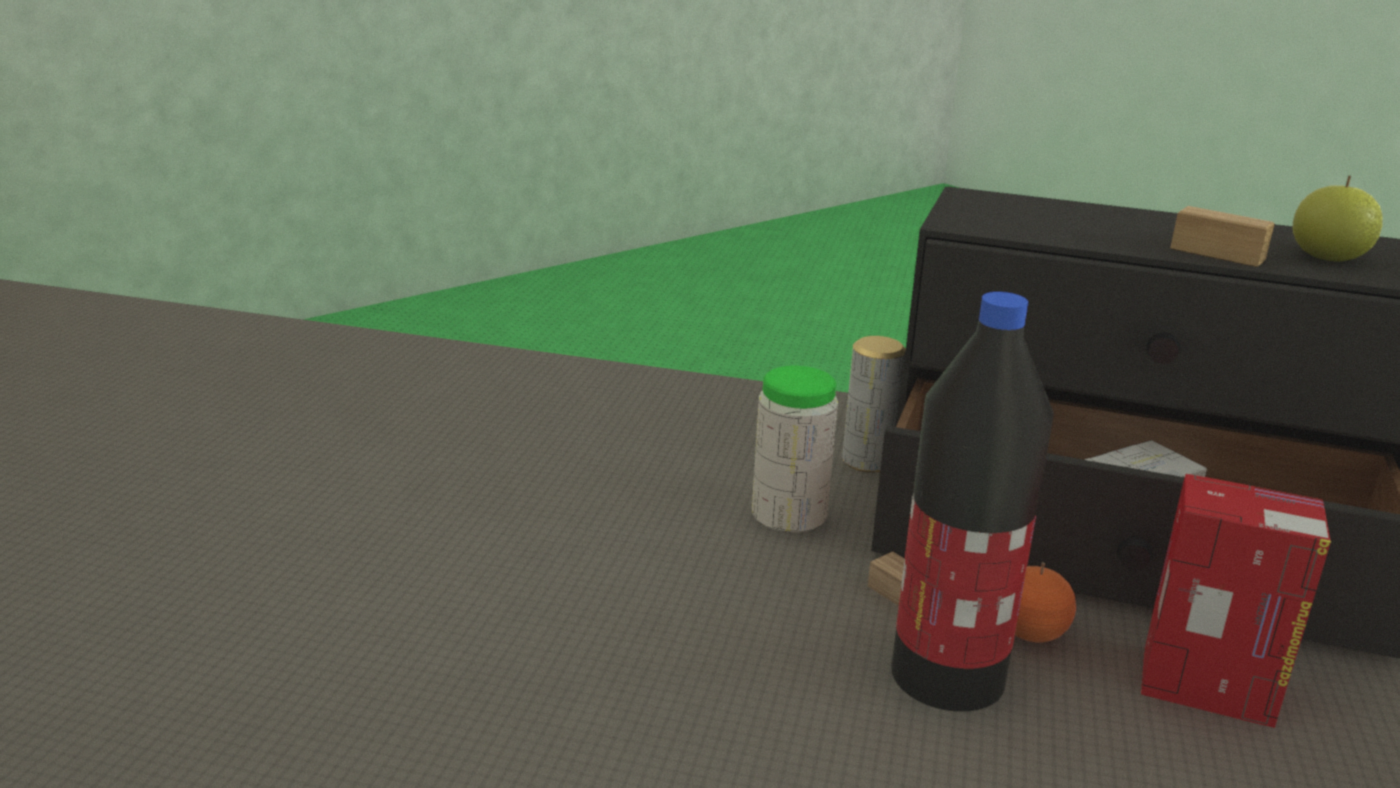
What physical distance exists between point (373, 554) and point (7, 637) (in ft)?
0.935

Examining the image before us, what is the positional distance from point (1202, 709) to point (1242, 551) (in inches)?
5.50

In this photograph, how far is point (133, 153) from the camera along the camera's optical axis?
2.766 m

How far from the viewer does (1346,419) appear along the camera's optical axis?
1.029 meters

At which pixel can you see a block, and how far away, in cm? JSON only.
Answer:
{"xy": [1222, 236], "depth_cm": 103.8}

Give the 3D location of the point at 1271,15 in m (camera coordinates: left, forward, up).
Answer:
(-1.760, 3.666, 1.166)

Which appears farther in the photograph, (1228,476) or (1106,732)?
(1228,476)

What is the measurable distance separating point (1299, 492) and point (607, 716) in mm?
683

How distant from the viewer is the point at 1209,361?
1.048m

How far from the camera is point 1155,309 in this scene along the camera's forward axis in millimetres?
1045

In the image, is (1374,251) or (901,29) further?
(901,29)

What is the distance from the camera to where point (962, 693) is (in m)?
0.883

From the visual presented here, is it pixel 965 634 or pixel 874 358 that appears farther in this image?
pixel 874 358

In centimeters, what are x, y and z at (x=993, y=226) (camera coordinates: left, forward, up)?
(-27.5, 111.5, 15.7)

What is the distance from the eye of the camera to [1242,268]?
40.36 inches

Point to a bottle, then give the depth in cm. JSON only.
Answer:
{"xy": [972, 516], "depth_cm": 82.2}

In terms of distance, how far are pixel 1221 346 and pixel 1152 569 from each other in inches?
8.18

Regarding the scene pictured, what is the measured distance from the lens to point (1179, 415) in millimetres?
1257

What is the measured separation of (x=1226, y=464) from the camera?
111.8 cm
